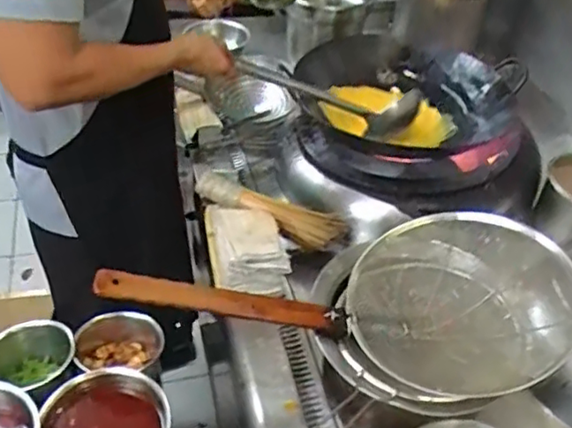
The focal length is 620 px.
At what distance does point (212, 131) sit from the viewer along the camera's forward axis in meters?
1.229

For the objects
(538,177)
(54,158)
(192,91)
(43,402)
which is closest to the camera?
(43,402)

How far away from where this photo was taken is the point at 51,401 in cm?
74.3

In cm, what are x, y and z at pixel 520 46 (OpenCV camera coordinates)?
(61.3, -43.9, 163.7)

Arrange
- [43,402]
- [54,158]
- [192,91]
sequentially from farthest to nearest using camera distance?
[192,91]
[54,158]
[43,402]

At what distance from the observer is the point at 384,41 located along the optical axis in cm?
122.3

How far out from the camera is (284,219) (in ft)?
3.544

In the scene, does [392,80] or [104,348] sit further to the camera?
[392,80]

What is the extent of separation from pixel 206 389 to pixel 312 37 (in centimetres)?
95.8

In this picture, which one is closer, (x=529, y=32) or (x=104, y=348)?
(x=104, y=348)

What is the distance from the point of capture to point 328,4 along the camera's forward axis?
142.3cm

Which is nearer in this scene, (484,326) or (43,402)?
(43,402)

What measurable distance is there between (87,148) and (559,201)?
0.857 meters

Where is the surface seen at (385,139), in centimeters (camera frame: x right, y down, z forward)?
(18.4, -13.7, 115.3)

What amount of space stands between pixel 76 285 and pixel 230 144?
451mm

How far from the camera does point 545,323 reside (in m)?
0.806

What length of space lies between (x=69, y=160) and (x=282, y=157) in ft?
1.367

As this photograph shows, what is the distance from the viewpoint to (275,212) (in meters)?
1.086

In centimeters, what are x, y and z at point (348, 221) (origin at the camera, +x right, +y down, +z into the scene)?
(11.1, 1.3, 110.9)

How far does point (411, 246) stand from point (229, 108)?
2.148 feet

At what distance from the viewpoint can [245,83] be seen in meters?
1.407

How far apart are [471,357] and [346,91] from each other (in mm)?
624

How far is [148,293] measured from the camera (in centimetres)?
75.6
